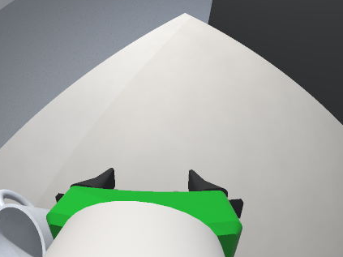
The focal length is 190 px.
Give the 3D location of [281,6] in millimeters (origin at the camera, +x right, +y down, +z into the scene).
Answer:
(251, -266, 320)

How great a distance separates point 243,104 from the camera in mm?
275

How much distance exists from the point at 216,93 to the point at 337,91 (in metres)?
0.355

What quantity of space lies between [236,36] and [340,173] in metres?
0.428

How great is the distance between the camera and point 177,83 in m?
0.286

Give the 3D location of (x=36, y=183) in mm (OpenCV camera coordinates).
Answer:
(-180, 78, 208)

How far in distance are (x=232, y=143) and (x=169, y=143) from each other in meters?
0.084

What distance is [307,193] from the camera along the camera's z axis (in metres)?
0.218

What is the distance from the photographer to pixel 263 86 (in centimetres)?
29.2

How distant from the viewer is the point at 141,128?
25.1 centimetres

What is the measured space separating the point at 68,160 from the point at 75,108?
0.080 meters

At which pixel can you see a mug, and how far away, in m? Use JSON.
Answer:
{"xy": [18, 234], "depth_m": 0.133}

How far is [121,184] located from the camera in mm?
219

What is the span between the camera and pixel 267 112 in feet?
0.889

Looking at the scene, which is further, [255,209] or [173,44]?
[173,44]

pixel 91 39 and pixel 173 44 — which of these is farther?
pixel 91 39

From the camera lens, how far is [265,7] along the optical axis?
0.351 m
